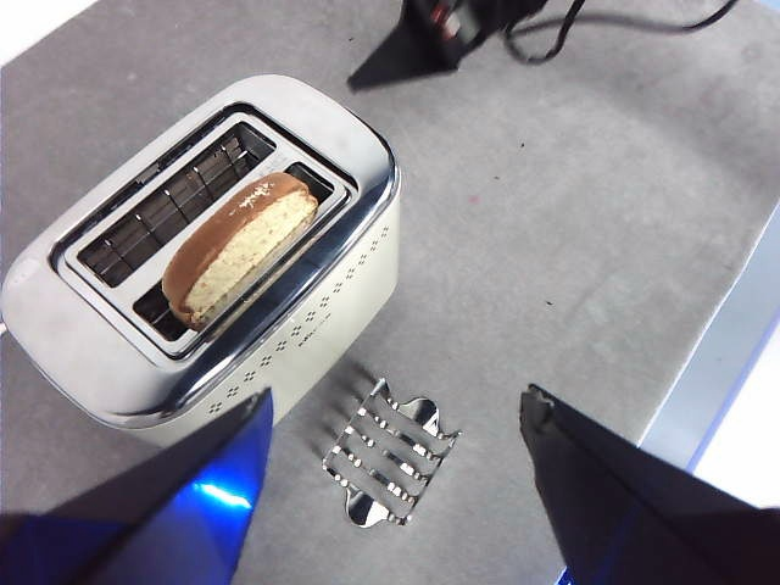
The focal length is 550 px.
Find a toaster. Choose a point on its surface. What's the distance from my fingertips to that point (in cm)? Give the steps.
Where the fingertips would meet: at (398, 405), depth ~ 13.3 cm
Toaster: at (85, 305), depth ~ 32.8 cm
Ahead = object depth - fingertip depth = 32.8 - 13.3 = 19.5 cm
Right of the fingertips ~ -18.4 cm
Down from the fingertips ~ -2.0 cm
Distance = sqrt(ahead**2 + right**2 + down**2) = sqrt(19.5**2 + (-18.4)**2 + (-2.0)**2) = 26.9 cm
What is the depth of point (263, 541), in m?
0.44
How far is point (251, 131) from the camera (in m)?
0.39
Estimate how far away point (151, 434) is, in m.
0.32
